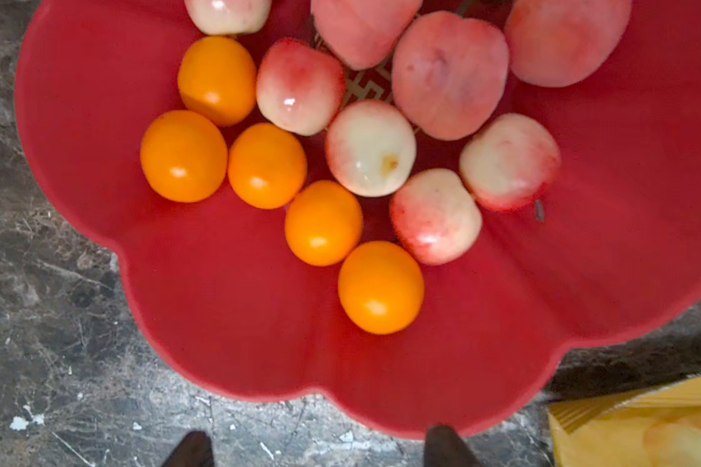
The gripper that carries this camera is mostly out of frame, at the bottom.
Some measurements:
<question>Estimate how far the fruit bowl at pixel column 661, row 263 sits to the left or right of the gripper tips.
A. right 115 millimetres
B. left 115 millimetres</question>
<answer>A</answer>
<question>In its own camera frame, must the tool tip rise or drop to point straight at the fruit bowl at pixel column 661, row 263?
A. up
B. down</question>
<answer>A</answer>
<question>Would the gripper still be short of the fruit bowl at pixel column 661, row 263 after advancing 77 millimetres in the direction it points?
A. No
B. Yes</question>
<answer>A</answer>
